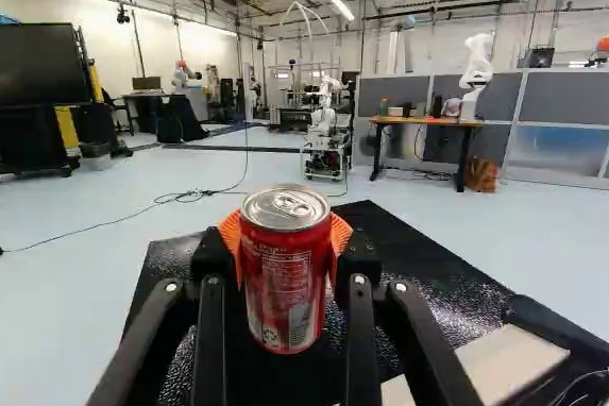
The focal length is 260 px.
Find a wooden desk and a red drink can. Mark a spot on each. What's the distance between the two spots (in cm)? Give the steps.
Wooden desk: at (427, 121), depth ≈ 273.8 cm
Red drink can: at (285, 280), depth ≈ 14.9 cm
Offset across the image ≈ 161.6 cm
Depth offset = 273.8 − 14.9 = 258.9 cm
Total distance = √(offset across the image² + depth offset²) = √(161.6² + 258.9²) = 305.2 cm
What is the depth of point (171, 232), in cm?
198.5
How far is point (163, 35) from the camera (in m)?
6.507
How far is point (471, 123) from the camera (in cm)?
255.2
